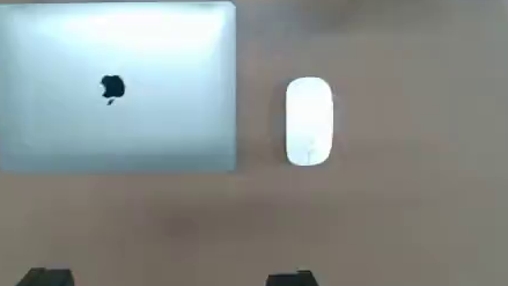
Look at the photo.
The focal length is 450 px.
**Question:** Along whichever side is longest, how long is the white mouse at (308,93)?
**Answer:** 11.1 centimeters.

